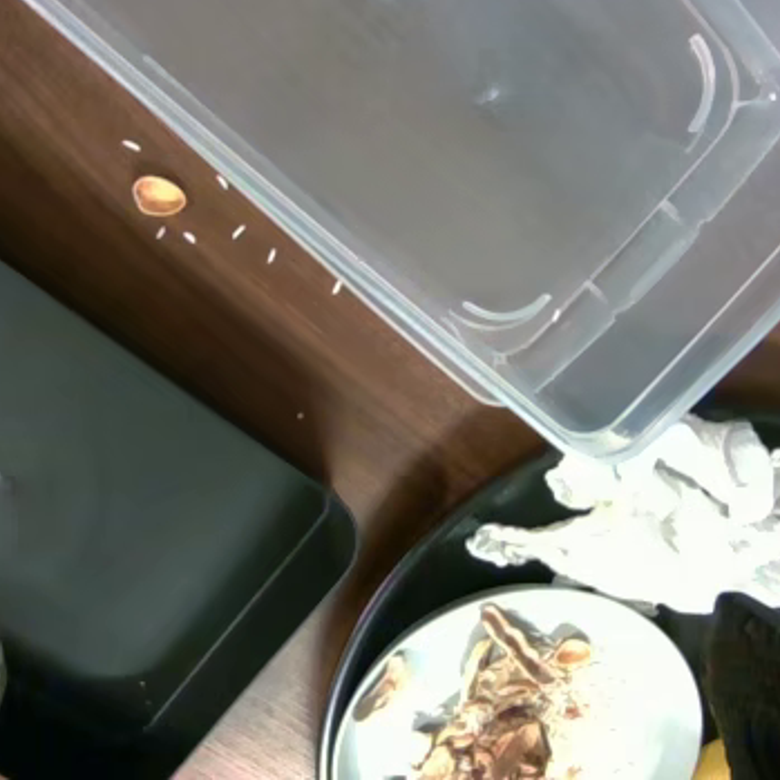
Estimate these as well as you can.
As pictured, are the gripper fingers to the left or the right of the plate located at (649, 727)?
A: left
B: right
Answer: A
For moving the white tissue to the plate located at (649, 727), state the direction in the image: up or down.
A: down
B: up
Answer: A
As seen in the picture, which way should the gripper move horizontally to make room between itself and the white tissue?
A: left
B: right
Answer: A
